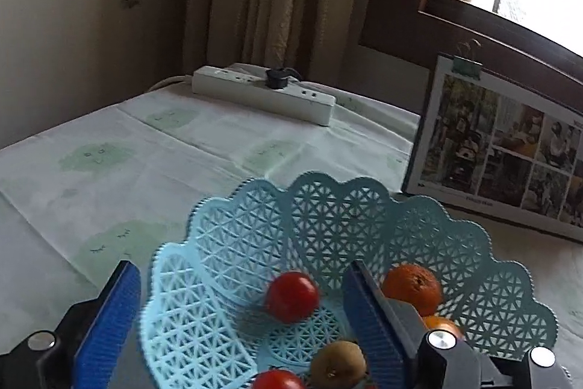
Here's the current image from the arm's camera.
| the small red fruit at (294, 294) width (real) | 2.7 cm |
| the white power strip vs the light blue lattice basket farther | the white power strip |
